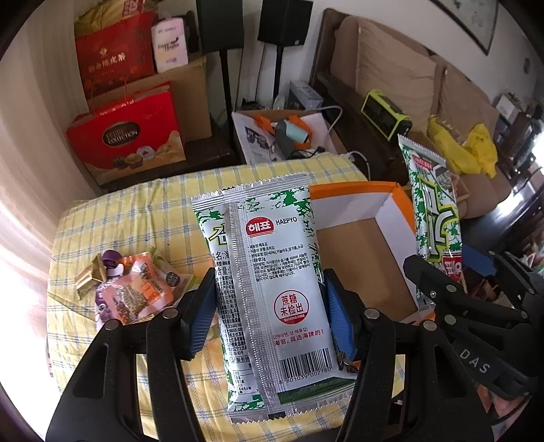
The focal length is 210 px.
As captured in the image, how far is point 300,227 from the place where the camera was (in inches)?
4.43

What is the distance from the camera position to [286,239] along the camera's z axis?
4.30 inches

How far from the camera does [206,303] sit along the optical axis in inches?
3.35

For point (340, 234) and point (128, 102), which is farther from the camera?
point (128, 102)

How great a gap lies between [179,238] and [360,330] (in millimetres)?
248

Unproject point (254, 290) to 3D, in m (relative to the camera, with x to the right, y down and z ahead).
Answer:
(-0.008, 0.034, 0.098)

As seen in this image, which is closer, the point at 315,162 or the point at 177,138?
the point at 315,162

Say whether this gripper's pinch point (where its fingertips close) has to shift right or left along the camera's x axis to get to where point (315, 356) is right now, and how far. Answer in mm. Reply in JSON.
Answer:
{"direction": "right", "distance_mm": 22}

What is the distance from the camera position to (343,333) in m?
0.074

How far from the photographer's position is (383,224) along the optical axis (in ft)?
0.929

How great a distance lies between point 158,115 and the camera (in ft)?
1.425

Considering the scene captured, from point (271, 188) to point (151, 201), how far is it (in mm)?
242

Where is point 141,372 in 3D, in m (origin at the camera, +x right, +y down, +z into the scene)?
(-0.147, 0.176, 0.158)

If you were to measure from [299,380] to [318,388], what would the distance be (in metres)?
0.012

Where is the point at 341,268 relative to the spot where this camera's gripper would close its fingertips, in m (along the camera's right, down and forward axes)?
(0.092, 0.028, 0.123)

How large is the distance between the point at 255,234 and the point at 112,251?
228mm

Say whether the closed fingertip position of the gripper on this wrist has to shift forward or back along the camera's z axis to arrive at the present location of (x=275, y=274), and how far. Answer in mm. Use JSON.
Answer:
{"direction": "back", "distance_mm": 30}

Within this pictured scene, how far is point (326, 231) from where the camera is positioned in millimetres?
281

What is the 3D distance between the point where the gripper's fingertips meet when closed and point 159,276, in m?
0.150

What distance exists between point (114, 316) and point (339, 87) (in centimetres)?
91.7

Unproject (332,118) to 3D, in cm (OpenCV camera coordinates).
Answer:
(23.8, -38.5, 71.0)

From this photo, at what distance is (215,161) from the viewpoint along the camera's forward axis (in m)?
0.610

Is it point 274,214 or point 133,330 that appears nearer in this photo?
point 133,330

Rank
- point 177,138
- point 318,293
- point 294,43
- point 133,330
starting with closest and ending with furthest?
point 133,330, point 318,293, point 177,138, point 294,43

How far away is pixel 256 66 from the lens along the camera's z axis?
0.764m

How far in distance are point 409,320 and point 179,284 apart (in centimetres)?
28.0

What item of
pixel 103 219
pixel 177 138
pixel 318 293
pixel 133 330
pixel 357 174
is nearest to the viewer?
pixel 133 330
